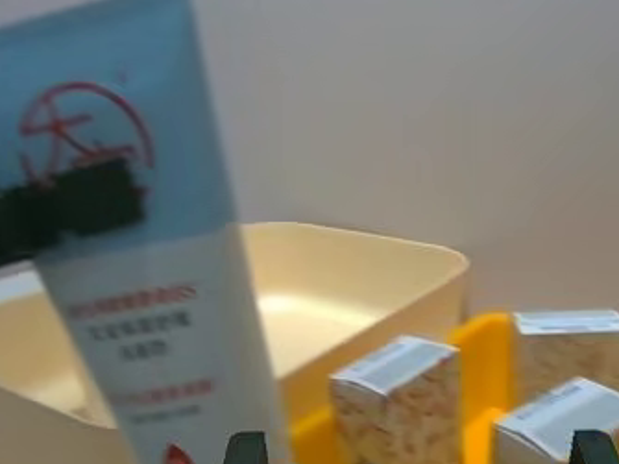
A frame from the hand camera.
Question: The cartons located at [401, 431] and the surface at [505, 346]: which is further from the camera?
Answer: The surface at [505, 346] is deeper.

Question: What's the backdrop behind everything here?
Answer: plain grey wall or surface

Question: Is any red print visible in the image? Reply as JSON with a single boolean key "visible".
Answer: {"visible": true}

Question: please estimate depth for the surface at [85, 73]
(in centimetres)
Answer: About 20.0cm from the camera.

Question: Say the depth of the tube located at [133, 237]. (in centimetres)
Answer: 20.5cm, roughly.

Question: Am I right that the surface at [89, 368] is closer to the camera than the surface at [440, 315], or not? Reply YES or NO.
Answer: YES

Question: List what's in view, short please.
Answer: blue and white tube, cream bin, yellow-orange container, small boxes, black gripper parts

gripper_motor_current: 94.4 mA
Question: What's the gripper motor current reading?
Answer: 94.4 mA

